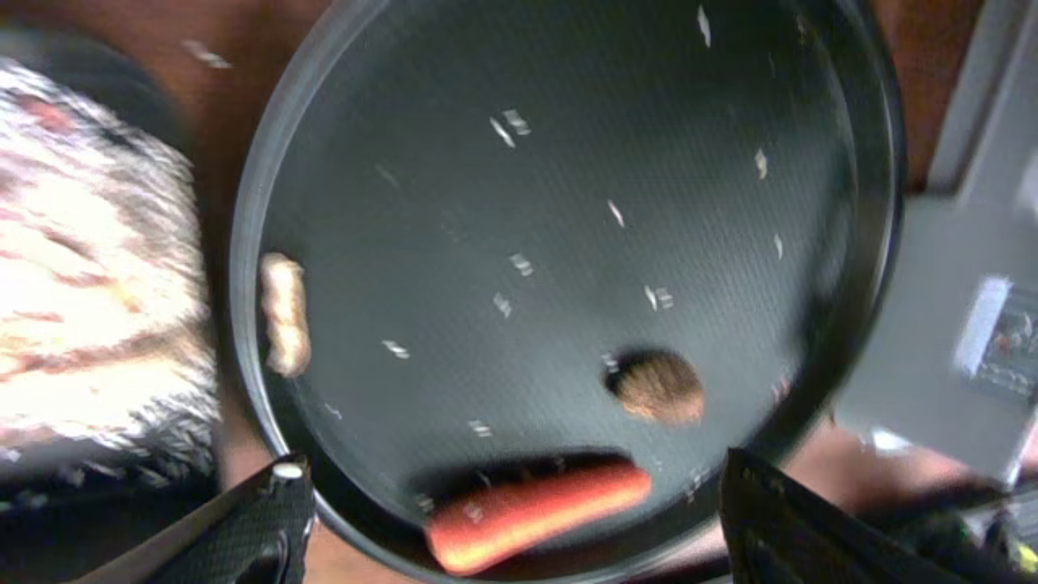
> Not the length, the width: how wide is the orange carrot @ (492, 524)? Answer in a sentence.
My estimate is 3.0 cm.
